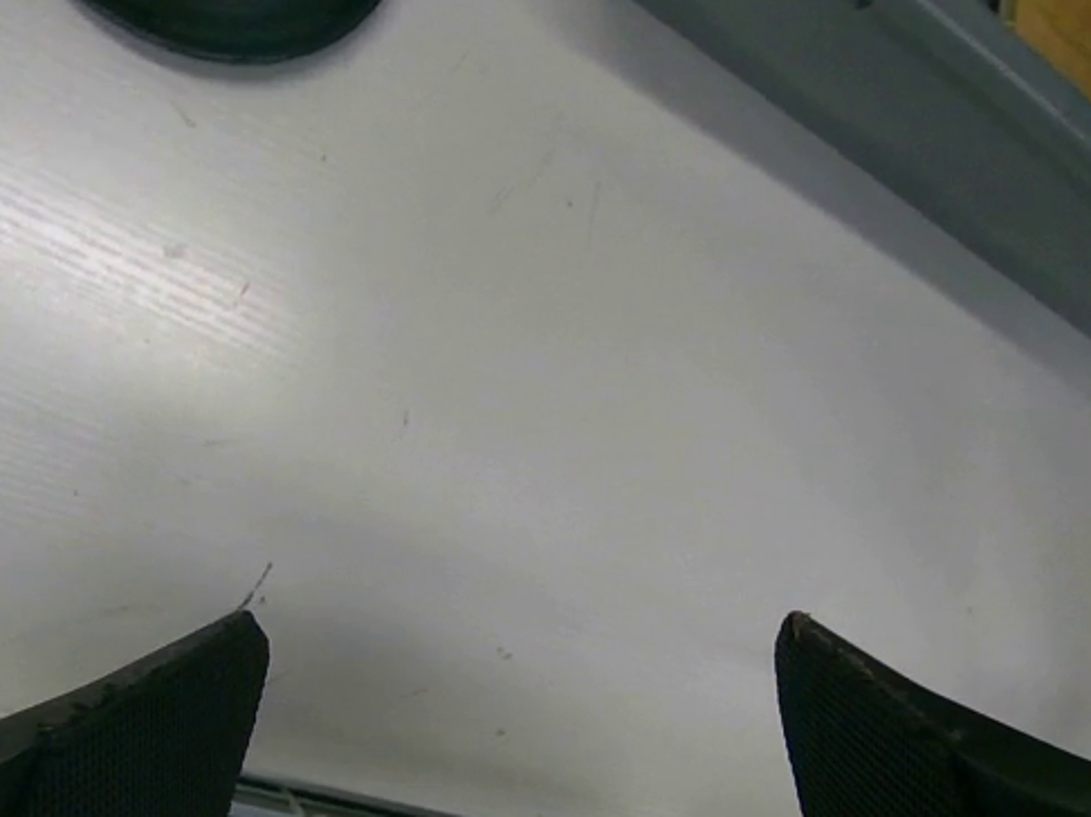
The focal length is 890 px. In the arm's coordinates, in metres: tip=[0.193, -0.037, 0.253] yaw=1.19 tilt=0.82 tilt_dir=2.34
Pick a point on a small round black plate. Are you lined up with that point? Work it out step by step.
Small round black plate: at (232, 21)
Where the gripper would land, going straight down: (303, 481)
Gap right in the image ~ -0.022 m
Gap up in the image ~ 0.175 m
Image right, in the arm's axes = (cos(yaw), sin(yaw)) = (cos(1.19), sin(1.19)) = (0.372, 0.928)
Image up, in the arm's axes = (-sin(yaw), cos(yaw)) = (-0.928, 0.372)
Move = gap right * image right + gap up * image up = -0.022 * (0.372, 0.928) + 0.175 * (-0.928, 0.372) = (-0.171, 0.045) m
New position = tip + move = (0.193, -0.037) + (-0.171, 0.045) = (0.022, 0.008) m
Length of the move = sqrt((-0.171)**2 + 0.045**2) = 0.177 m
Lined up (within 0.02 m)? 0.177 >= 0.02, so no
